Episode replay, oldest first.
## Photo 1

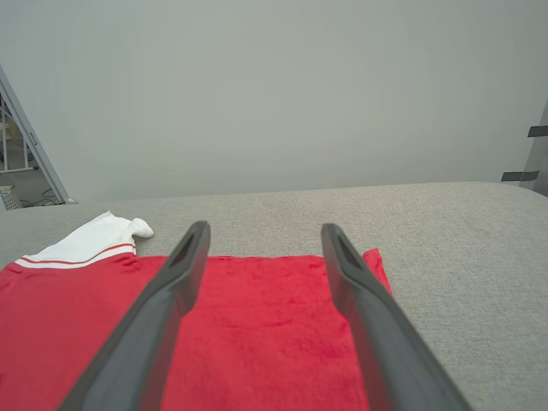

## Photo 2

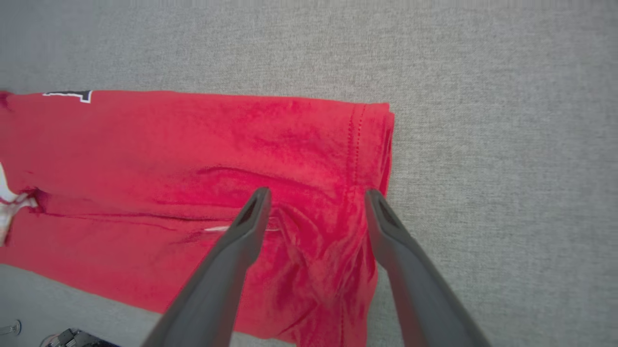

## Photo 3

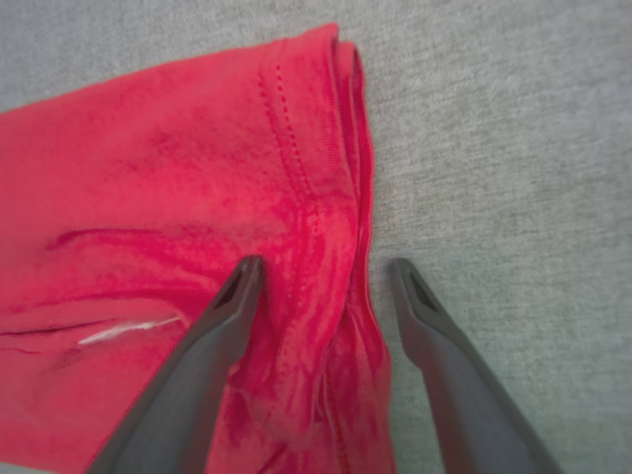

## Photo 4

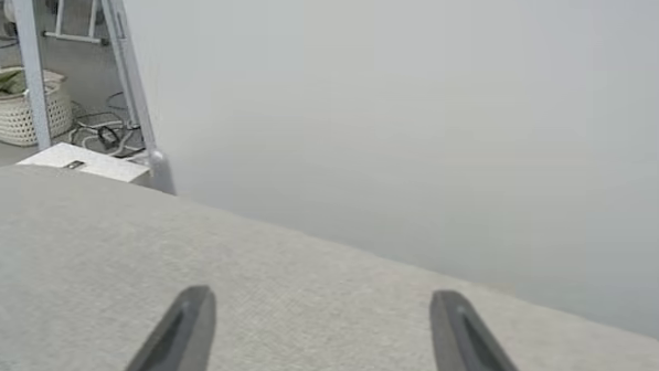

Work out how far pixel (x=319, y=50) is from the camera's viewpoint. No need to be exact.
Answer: The depth of pixel (x=319, y=50) is 64cm.
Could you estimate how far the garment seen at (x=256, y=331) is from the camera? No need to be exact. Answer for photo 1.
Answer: The garment seen at (x=256, y=331) is at a depth of 23cm.
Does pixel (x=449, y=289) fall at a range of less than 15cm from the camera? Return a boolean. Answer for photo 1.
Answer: False
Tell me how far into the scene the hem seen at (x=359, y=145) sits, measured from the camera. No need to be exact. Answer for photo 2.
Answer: From where the picture was taken, the hem seen at (x=359, y=145) is about 12cm away.
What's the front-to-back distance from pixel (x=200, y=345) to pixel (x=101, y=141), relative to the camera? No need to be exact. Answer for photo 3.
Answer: The depth gap between pixel (x=200, y=345) and the farther pixel (x=101, y=141) is 4cm.
